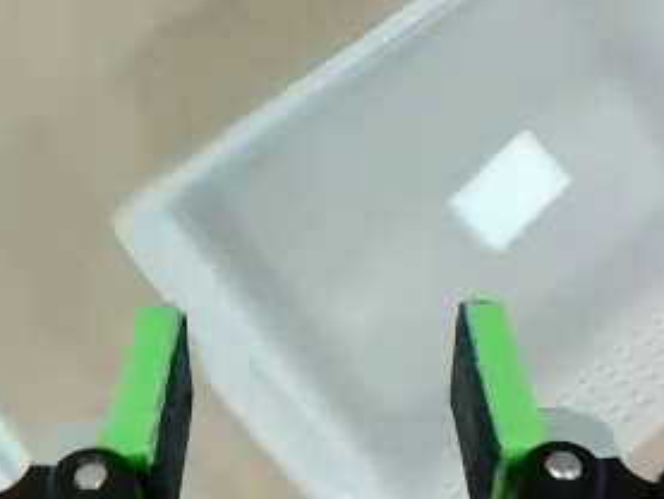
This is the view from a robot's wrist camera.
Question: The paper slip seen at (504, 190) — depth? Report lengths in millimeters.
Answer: Roughly 409 mm.

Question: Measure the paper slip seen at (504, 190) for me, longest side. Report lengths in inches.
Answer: Estimated 2.1 in.

